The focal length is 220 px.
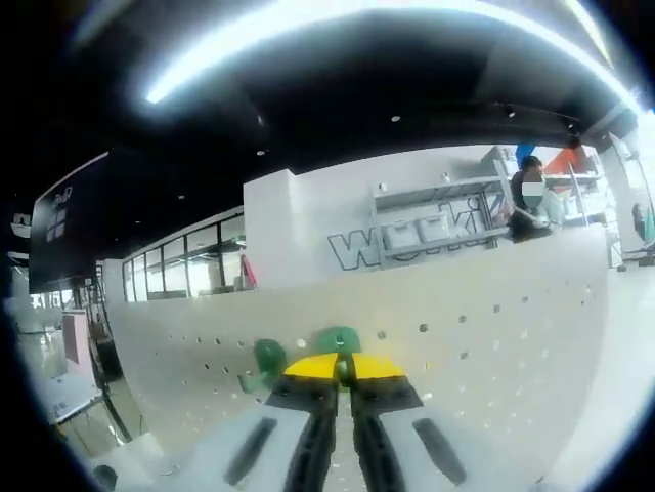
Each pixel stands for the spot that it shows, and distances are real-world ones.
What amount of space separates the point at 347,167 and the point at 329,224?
2.689ft

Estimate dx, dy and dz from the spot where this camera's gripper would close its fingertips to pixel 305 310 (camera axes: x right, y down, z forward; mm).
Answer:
(-33, -19, 2)

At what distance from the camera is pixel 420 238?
1.96m

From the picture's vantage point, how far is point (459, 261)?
0.12 metres

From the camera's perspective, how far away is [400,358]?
0.12 m

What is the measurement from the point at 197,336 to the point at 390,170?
9.268 ft

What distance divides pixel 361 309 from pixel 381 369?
0.04 m

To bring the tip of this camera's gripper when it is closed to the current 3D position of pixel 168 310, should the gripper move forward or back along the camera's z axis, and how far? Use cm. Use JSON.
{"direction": "forward", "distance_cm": 2.7}

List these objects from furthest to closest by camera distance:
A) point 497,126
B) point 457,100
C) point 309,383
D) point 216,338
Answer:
point 497,126 → point 457,100 → point 216,338 → point 309,383

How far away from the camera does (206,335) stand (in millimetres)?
144

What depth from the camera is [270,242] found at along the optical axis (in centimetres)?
261.0

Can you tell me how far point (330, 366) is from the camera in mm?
93

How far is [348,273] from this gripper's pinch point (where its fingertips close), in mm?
2519

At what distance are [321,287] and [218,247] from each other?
421.0 cm

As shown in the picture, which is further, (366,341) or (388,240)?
(388,240)

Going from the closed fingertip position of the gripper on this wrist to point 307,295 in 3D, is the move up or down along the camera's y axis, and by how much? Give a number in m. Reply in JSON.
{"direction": "up", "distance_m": 0.028}

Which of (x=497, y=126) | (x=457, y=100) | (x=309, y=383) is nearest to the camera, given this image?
(x=309, y=383)

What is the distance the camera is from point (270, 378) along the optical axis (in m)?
0.13

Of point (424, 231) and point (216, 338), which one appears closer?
point (216, 338)

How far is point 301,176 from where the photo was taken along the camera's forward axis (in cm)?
287.9

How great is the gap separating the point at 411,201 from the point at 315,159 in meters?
1.34

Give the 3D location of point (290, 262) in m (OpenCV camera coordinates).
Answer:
(-0.605, 0.132, 2.535)

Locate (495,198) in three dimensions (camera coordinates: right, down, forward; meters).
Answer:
(1.976, -0.683, 2.195)

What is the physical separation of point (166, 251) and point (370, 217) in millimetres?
4838

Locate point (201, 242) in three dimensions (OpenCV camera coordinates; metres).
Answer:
(-2.859, -0.193, 3.768)

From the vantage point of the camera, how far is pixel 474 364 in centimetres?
10.8

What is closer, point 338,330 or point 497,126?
point 338,330
